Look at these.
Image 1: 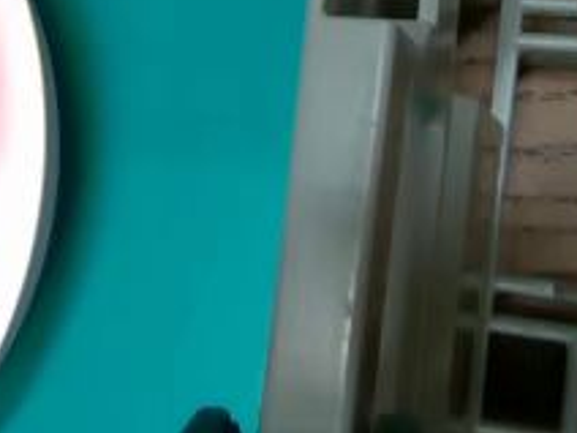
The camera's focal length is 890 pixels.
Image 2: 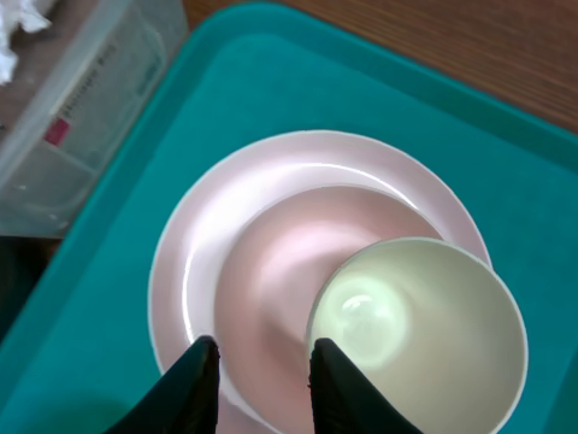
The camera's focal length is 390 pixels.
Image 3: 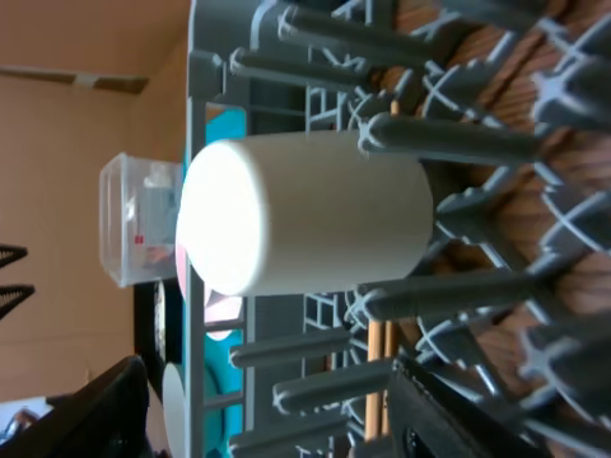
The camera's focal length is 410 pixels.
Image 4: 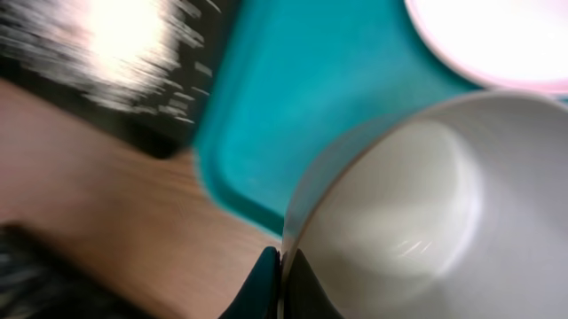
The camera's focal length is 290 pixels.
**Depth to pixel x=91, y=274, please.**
Close to 12.8 in.

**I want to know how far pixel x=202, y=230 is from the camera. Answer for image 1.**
About 7.7 in.

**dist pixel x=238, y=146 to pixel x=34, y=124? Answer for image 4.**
Around 10.0 in, point to point.

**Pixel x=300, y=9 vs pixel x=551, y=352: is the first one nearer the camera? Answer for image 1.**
No

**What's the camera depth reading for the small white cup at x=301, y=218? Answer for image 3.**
Looks like 5.6 in.

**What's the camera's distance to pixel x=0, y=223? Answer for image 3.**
Pixel x=0, y=223 sits about 36.3 in away.

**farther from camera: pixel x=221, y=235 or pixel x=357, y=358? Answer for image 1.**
Pixel x=221, y=235 is more distant.

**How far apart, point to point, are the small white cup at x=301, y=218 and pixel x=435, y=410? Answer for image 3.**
Just about 3.2 in.

